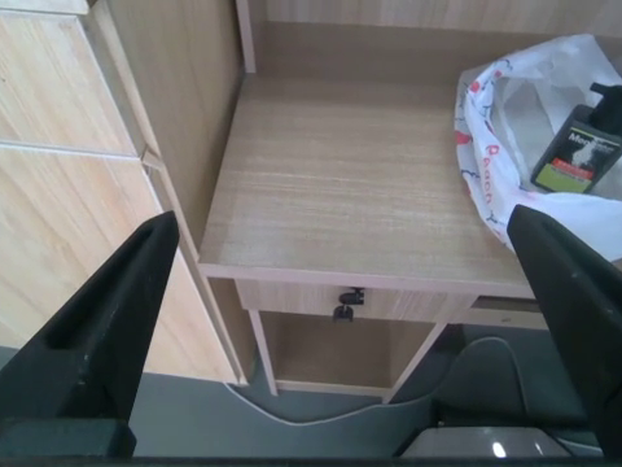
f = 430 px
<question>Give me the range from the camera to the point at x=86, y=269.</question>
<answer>It's about 58.0 centimetres away.</answer>
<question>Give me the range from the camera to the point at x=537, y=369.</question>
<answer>It's about 111.4 centimetres away.</answer>
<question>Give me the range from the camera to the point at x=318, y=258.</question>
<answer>It's about 45.4 centimetres away.</answer>
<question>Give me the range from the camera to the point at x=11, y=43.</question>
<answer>It's about 29.5 centimetres away.</answer>
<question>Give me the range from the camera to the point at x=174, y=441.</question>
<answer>It's about 100.9 centimetres away.</answer>
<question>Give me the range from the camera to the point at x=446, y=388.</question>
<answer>It's about 108.1 centimetres away.</answer>
